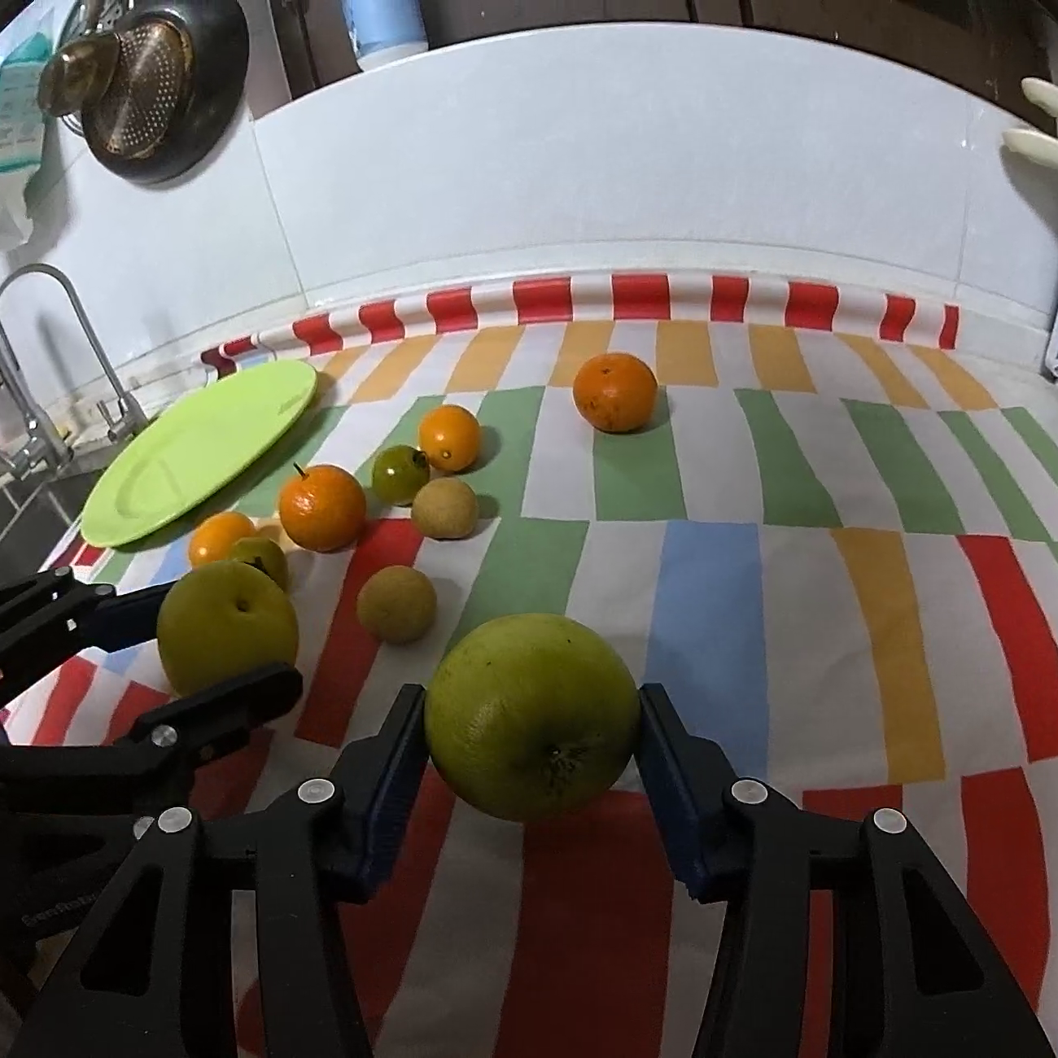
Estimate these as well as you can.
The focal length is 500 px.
### Turn the picture a quarter turn counterclockwise: would the pear at pixel [228, 627] be above or below the large round green fruit at pixel [533, 717]?
below

### If crop_x is updated from the large round green fruit at pixel [533, 717]'s center x to the pear at pixel [228, 627]'s center x, does the crop move toward the left or right?
left

### With y pointing up, when moving the mouse from the large round green fruit at pixel [533, 717] to the lone orange at pixel [614, 391], is the vertical offset positive or negative?
positive

### Would the striped cloth at pixel [704, 587] have to move rightward in the picture to reach its centre?
no

### If you pan a magnifier downward starting at the photo's top edge, which of the large round green fruit at pixel [533, 717] or the lone orange at pixel [614, 391] does it pass over first?
the lone orange

